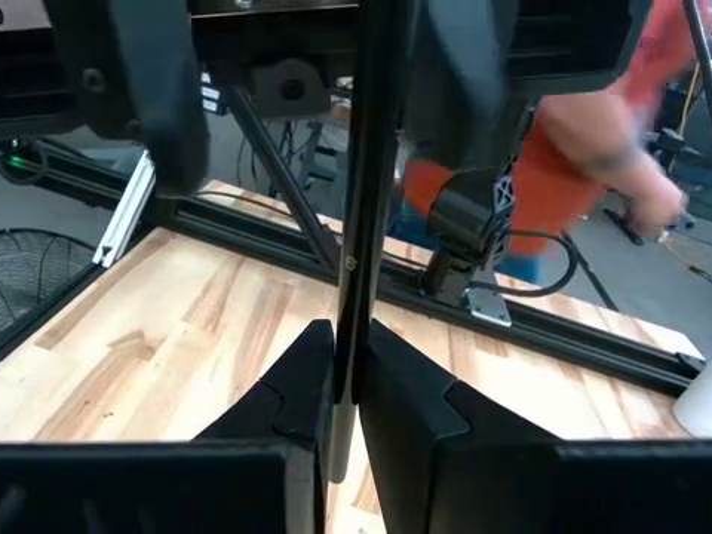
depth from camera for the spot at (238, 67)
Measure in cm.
12.6 cm
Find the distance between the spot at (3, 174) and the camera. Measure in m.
0.556 m
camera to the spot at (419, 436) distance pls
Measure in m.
0.065 m
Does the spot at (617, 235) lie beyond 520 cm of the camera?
no
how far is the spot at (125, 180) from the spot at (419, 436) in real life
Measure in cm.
62.2 cm
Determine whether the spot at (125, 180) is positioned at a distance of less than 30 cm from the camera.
no
